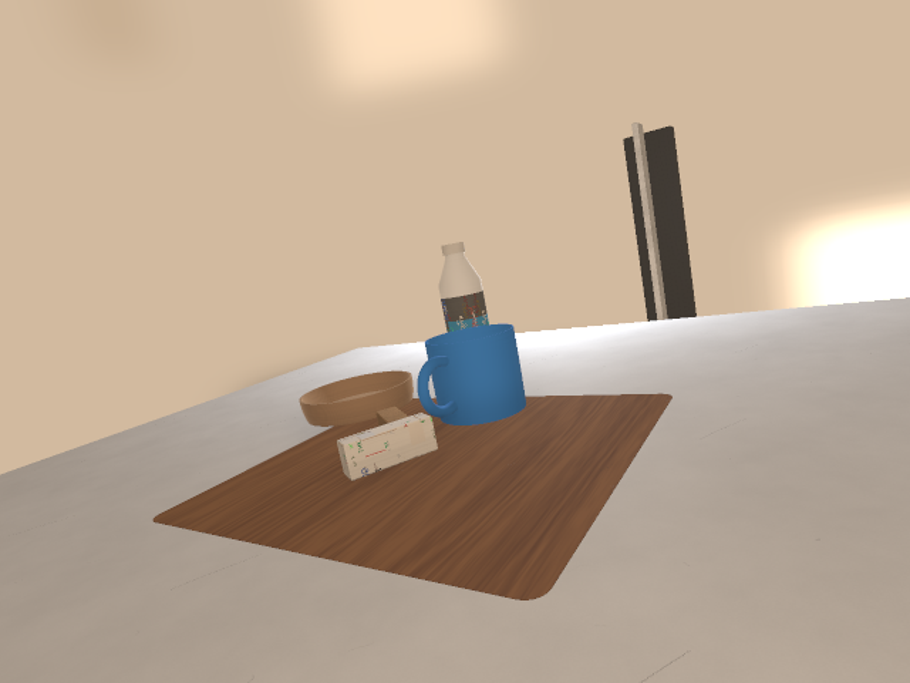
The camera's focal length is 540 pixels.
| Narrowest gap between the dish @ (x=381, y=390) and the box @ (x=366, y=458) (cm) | 12.8 centimeters |
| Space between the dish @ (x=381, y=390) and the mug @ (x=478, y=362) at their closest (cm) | 6.3 centimeters |
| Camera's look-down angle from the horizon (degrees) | 9 deg |
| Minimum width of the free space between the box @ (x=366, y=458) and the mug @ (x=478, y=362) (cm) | 0.8 centimeters |
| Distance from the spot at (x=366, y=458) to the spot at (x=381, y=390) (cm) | 27.5 centimeters |
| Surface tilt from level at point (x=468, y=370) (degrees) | 90 deg |
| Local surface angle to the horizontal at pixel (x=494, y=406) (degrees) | 89 deg |
